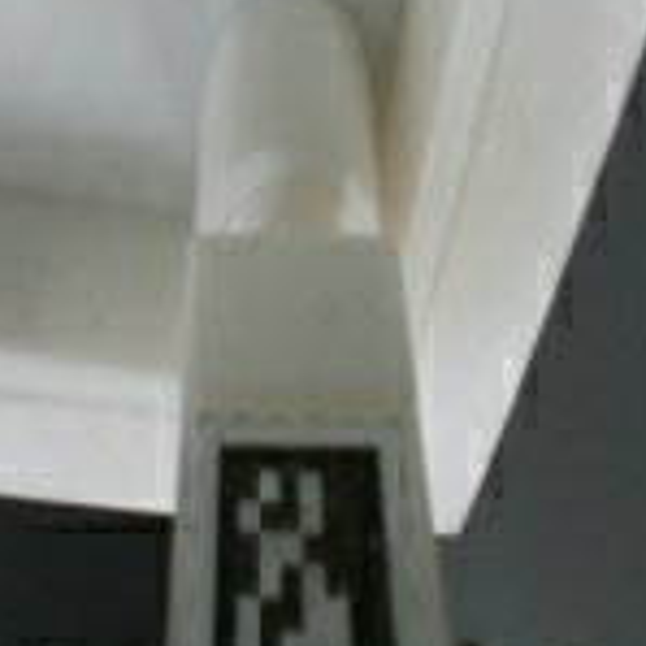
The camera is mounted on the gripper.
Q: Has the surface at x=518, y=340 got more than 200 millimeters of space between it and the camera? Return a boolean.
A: false
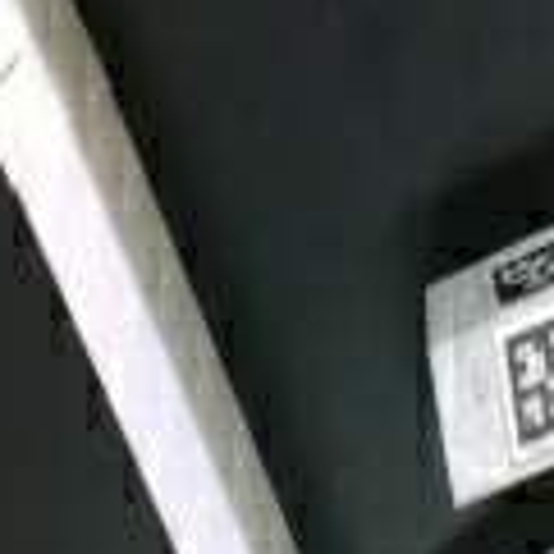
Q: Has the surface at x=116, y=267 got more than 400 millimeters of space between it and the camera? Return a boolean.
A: false
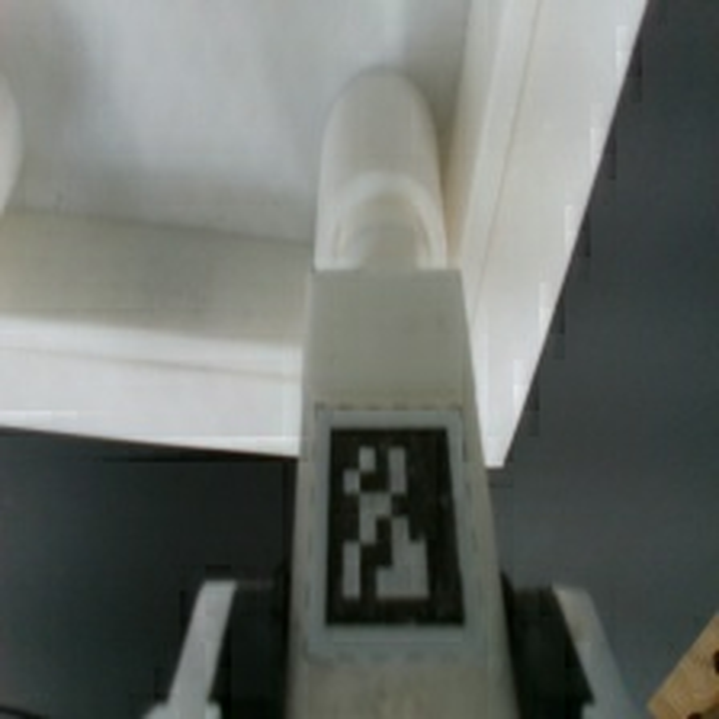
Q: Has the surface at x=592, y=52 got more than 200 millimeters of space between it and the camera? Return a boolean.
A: false
